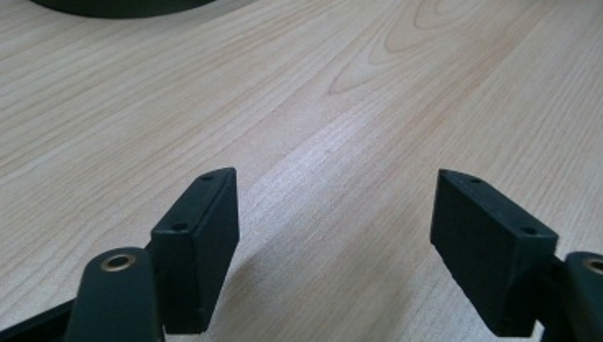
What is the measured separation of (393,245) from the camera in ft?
0.402

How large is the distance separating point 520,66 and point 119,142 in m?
0.194

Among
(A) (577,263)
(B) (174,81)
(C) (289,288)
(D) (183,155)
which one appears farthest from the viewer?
(B) (174,81)

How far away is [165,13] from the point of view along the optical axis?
18.7 centimetres

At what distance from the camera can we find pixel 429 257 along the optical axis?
0.397 ft

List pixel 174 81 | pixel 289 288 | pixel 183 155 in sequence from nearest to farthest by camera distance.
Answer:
1. pixel 289 288
2. pixel 183 155
3. pixel 174 81

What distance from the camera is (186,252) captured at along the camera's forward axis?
66 millimetres

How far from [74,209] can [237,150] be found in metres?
0.060

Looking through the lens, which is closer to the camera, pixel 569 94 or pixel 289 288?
pixel 289 288

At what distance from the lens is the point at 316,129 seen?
15.0 centimetres

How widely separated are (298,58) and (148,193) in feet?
0.312

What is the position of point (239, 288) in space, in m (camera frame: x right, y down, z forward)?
(-0.019, 0.036, 0.110)

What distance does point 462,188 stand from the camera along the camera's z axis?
8.5cm

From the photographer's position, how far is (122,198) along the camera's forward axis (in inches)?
4.94

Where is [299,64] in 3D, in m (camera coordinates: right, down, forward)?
(-0.001, -0.051, 0.172)

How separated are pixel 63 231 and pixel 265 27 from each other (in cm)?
13.3

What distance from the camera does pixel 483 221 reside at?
0.075 m

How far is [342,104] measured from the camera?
0.522ft

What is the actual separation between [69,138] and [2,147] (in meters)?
0.023

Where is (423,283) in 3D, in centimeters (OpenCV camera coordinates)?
(4.0, 3.7, 11.6)

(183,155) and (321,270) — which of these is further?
(183,155)

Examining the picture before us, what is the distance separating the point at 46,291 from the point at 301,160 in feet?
0.305

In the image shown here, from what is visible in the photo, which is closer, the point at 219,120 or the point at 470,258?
the point at 470,258
